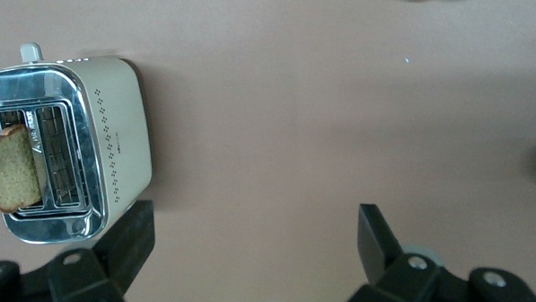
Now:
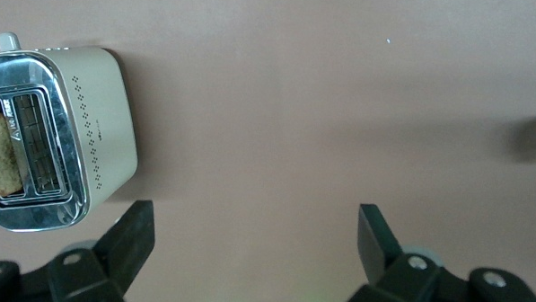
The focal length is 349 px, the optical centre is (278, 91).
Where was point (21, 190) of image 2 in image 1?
[40, 202]
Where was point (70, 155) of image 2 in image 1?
[91, 168]
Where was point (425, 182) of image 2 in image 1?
[438, 201]
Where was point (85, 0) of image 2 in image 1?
[105, 10]
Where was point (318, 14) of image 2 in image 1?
[338, 32]
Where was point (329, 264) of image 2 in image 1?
[340, 280]
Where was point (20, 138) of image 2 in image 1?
[41, 151]
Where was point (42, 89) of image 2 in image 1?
[66, 102]
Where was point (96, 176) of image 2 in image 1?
[114, 189]
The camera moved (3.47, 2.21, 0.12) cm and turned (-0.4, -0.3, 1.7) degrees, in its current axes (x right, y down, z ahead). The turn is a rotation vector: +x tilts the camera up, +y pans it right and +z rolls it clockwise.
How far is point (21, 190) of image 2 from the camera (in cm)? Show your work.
Same point in image 1: (40, 202)
Lens distortion: small
Without the rotation = (40, 202) rotated by (0.4, 0.3, -1.7) degrees = (47, 206)
Shift in x = 47 - 21 = 26 px
Pixels from centre = 47 - 278 = -231 px
Depth = (focal length * move right - pixels from centre * move ahead) / shift = (349 * 3.47 - (-231) * 0.12) / 26 = (1211.03 - (-27.72)) / 26 = 1238.75 / 26 = 47.6 cm
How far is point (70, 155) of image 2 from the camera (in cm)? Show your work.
Same point in image 1: (91, 168)
Lens distortion: small
Without the rotation = (91, 168) rotated by (0.4, 0.3, -1.7) degrees = (96, 171)
Shift in x = 96 - 70 = 26 px
Pixels from centre = 96 - 278 = -182 px
Depth = (focal length * move right - pixels from centre * move ahead) / shift = (349 * 3.47 - (-182) * 0.12) / 26 = (1211.03 - (-21.84)) / 26 = 1232.87 / 26 = 47.4 cm
